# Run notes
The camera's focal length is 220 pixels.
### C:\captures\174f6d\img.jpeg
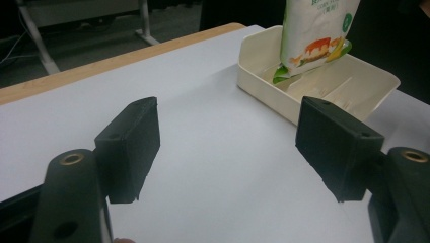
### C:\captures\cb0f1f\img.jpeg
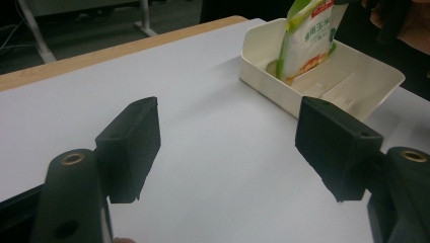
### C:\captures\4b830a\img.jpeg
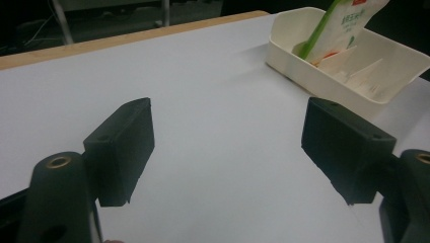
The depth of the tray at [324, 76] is 13.6 inches.
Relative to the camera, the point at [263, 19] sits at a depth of 24.8 inches.
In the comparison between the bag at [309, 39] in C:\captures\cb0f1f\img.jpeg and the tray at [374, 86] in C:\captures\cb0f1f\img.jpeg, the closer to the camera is the bag.
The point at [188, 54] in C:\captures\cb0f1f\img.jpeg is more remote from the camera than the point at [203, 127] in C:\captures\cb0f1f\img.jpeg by 5.5 inches.
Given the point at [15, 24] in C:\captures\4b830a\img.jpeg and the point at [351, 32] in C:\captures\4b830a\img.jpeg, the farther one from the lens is the point at [15, 24] in C:\captures\4b830a\img.jpeg.
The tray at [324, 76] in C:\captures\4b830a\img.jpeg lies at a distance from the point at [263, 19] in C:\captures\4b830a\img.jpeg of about 14.3 inches.
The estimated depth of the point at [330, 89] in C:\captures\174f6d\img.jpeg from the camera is 16.8 inches.
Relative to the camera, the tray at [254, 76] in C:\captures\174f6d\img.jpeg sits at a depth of 14.9 inches.
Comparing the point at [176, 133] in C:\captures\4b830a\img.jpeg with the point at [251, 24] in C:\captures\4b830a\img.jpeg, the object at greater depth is the point at [251, 24] in C:\captures\4b830a\img.jpeg.
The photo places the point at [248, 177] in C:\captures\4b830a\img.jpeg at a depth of 10.0 inches.
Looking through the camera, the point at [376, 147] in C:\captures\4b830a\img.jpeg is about 2.8 inches away.
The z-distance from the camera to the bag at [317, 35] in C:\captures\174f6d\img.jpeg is 13.2 inches.
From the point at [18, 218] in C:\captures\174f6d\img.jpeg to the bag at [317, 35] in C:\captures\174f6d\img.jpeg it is 15.0 inches.
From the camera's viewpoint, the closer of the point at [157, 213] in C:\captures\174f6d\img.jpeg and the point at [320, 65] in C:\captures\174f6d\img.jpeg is the point at [157, 213] in C:\captures\174f6d\img.jpeg.
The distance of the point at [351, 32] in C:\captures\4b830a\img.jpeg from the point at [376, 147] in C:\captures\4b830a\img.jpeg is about 15.6 inches.
